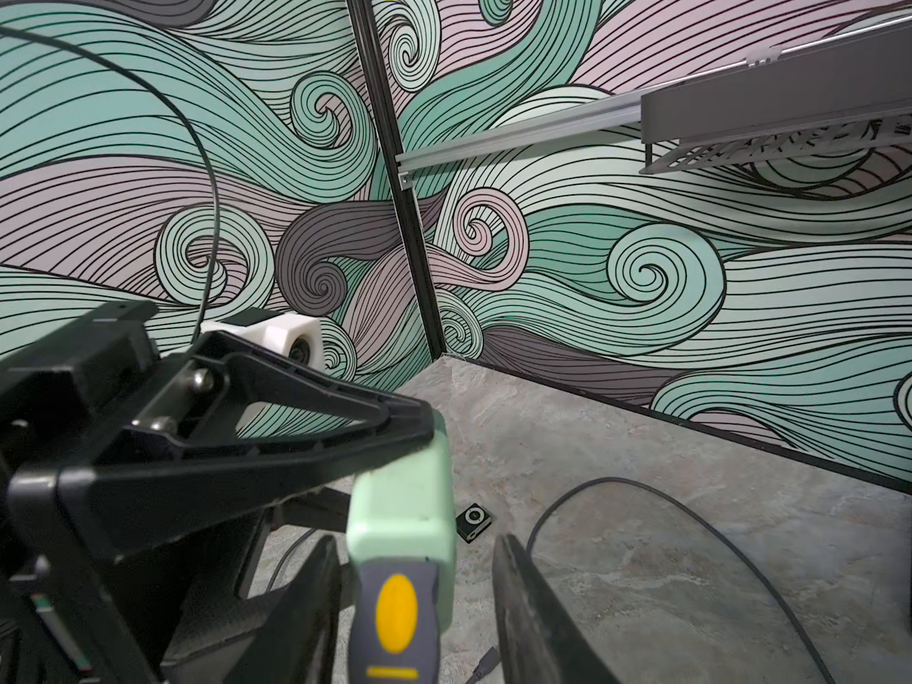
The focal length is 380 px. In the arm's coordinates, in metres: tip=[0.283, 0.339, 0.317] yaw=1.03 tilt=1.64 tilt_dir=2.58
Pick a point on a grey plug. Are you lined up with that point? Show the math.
Grey plug: pixel (399, 616)
Where the gripper would land, going straight down: (410, 557)
Error right in the picture: about 0.001 m
Error up in the picture: about -0.021 m
Picture right, in the arm's axes = (cos(yaw), sin(yaw)) = (cos(1.03), sin(1.03)) = (0.515, 0.857)
Picture up, in the arm's axes = (-sin(yaw), cos(yaw)) = (-0.857, 0.515)
Move = error right * picture right + error up * picture up = 0.001 * (0.515, 0.857) + (-0.021) * (-0.857, 0.515) = (0.019, -0.010) m
Target = tip + move = (0.283, 0.339) + (0.019, -0.010) = (0.302, 0.329) m
Length of the move = sqrt(0.019^2 + (-0.010)^2) = 0.021 m
Lined up (within 0.02 m)? 0.021 >= 0.02, so no
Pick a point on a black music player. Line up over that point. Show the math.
Black music player: pixel (471, 521)
Where the gripper would land, going straight down: (410, 557)
Error right in the picture: about 0.012 m
Error up in the picture: about 0.286 m
Picture right, in the arm's axes = (cos(yaw), sin(yaw)) = (cos(1.03), sin(1.03)) = (0.515, 0.857)
Picture up, in the arm's axes = (-sin(yaw), cos(yaw)) = (-0.857, 0.515)
Move = error right * picture right + error up * picture up = 0.012 * (0.515, 0.857) + 0.286 * (-0.857, 0.515) = (-0.239, 0.158) m
Target = tip + move = (0.283, 0.339) + (-0.239, 0.158) = (0.044, 0.497) m
Length of the move = sqrt((-0.239)^2 + 0.158^2) = 0.287 m
Lined up before moving (within 0.02 m)? 0.287 >= 0.02, so no
